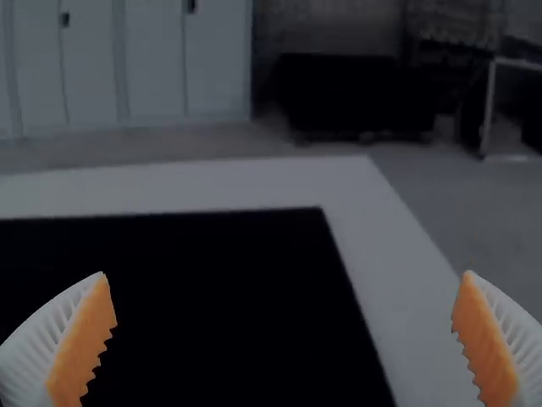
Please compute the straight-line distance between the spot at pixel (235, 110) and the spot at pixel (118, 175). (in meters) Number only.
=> 2.53
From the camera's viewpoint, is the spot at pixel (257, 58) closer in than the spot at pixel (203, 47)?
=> No.
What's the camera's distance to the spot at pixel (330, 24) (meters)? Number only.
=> 3.65
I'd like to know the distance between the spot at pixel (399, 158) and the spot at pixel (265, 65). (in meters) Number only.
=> 1.50
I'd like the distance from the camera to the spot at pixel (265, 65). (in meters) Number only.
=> 3.79
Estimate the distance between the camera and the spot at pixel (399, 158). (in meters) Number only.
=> 2.98
